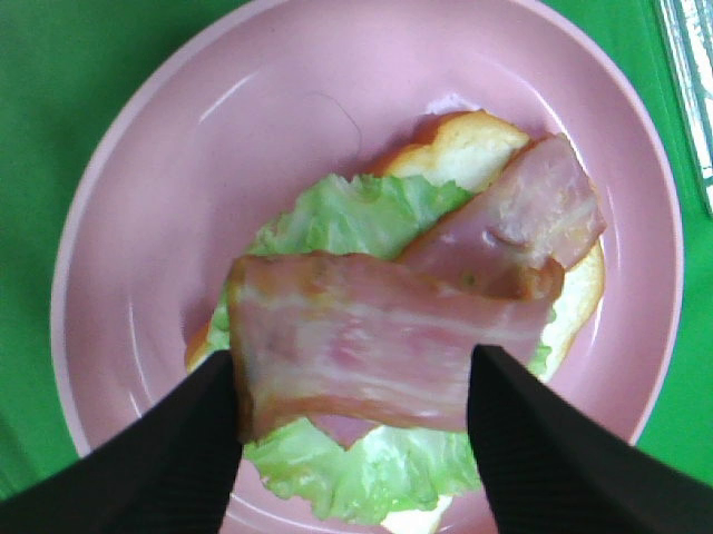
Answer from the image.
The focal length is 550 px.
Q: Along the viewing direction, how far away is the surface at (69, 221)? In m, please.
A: About 0.142m.
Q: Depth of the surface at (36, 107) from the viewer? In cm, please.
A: About 16.4cm.
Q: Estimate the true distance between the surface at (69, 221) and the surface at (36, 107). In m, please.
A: About 0.046m.
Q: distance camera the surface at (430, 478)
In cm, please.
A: About 18.5cm.
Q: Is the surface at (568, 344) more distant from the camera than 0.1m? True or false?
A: True.
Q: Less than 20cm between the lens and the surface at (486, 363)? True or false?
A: True.
